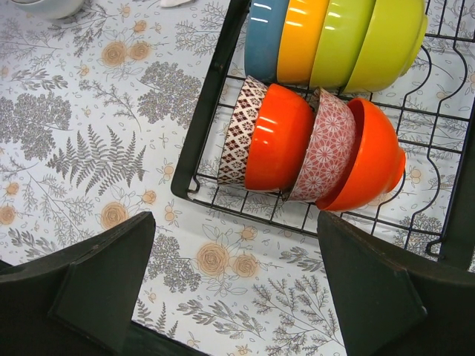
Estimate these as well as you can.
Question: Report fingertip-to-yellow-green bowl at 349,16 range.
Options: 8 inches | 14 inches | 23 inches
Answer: 8 inches

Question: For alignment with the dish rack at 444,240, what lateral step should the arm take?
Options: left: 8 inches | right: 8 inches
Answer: right: 8 inches

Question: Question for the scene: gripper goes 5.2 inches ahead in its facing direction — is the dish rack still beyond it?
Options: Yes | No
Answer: No

